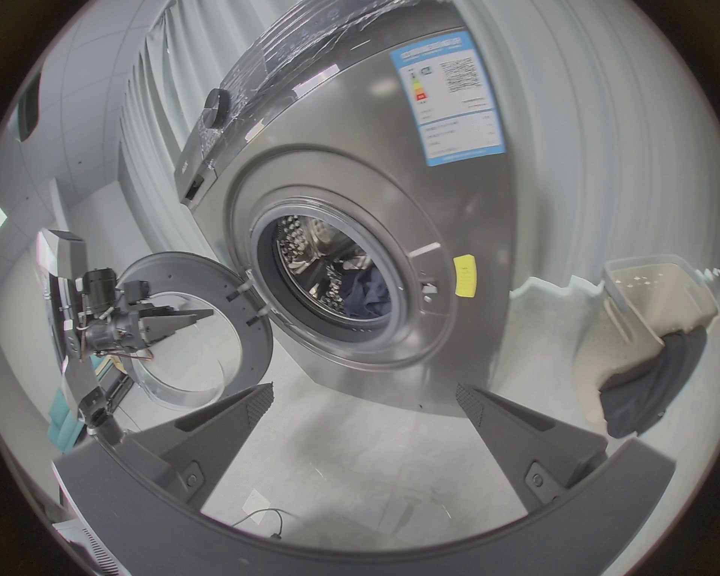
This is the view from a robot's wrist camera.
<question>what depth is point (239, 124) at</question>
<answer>Point (239, 124) sits about 177 mm away.</answer>
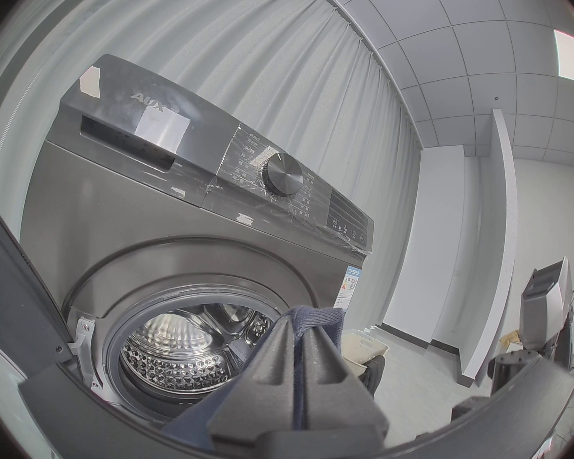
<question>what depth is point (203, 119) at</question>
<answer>Point (203, 119) sits about 169 mm away.</answer>
